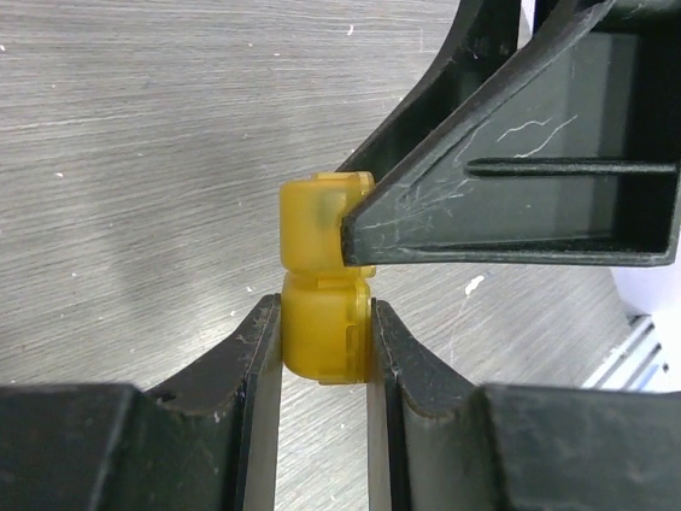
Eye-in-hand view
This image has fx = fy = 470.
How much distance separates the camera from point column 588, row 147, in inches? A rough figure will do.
The z-distance from the camera to point column 588, row 147 is 5 inches.
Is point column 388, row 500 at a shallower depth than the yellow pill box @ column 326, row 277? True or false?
true
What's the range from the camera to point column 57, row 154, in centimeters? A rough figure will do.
From where the picture was taken, point column 57, row 154 is about 24 centimeters away.
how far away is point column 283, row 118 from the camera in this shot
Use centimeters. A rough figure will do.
The depth of point column 283, row 118 is 34 centimeters.
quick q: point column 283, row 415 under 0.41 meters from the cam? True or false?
true
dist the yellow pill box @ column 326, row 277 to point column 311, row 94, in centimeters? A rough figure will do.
Point column 311, row 94 lies at a distance from the yellow pill box @ column 326, row 277 of about 27 centimeters.
